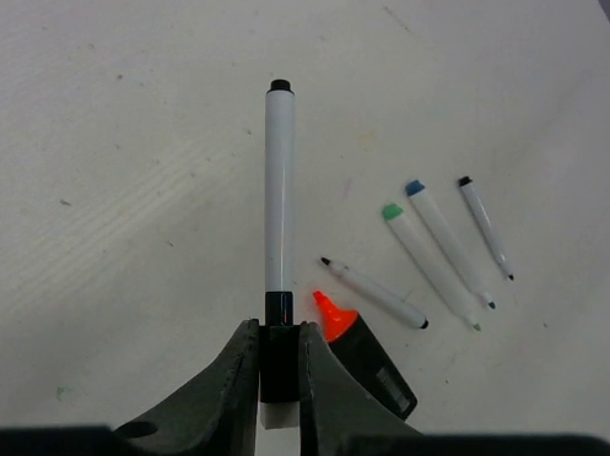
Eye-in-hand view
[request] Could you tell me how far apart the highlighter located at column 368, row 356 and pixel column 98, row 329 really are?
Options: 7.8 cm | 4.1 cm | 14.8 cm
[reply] 14.8 cm
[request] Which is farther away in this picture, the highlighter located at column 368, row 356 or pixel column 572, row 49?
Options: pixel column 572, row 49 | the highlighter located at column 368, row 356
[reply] pixel column 572, row 49
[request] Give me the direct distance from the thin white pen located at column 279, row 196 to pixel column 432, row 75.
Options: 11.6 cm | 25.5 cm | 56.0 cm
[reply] 25.5 cm
